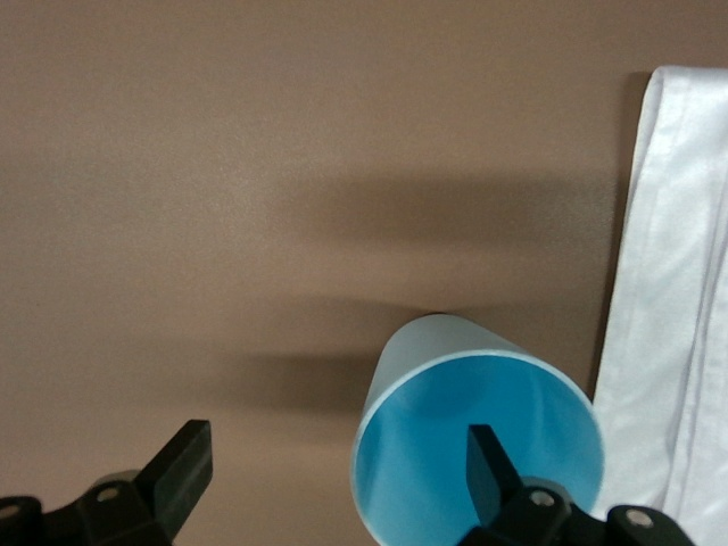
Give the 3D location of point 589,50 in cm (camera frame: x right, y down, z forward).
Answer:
(9.5, -9.8, 18.7)

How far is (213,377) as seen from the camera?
0.21 meters

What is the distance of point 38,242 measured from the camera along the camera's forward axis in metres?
0.20

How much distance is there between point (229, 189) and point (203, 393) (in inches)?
3.90

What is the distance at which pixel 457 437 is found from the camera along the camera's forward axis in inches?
8.00

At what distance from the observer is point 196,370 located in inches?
8.37

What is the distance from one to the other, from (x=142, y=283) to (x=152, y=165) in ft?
0.18

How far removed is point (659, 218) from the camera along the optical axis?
196mm

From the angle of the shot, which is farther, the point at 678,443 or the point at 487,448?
the point at 678,443

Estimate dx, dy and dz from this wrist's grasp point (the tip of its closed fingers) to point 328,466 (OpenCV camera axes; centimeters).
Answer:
(-0.9, 3.2, 5.6)

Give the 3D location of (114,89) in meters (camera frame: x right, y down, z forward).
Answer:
(-0.111, -0.083, 0.192)

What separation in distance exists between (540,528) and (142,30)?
229mm

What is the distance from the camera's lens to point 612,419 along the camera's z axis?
0.699ft

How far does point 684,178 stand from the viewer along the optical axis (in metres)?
0.19

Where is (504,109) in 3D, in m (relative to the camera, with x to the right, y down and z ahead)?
(0.060, -0.074, 0.192)

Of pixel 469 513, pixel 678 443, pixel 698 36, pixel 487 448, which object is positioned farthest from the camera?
pixel 678 443

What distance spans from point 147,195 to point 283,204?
0.06m

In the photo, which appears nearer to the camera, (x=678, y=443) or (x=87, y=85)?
(x=87, y=85)

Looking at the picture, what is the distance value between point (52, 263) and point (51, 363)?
50mm

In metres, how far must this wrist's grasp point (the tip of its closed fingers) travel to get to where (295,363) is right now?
0.06

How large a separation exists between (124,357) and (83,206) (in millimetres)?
73

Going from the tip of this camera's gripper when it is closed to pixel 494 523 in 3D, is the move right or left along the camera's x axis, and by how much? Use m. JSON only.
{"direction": "right", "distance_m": 0.037}

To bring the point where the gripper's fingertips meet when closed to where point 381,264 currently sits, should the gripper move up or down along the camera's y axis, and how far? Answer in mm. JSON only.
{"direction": "up", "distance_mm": 68}

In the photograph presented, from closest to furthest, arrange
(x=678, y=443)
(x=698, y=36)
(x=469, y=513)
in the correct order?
(x=469, y=513) → (x=698, y=36) → (x=678, y=443)

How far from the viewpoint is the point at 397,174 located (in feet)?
0.65

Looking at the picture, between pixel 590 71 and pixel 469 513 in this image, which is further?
pixel 590 71

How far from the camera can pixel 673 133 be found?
0.617 ft
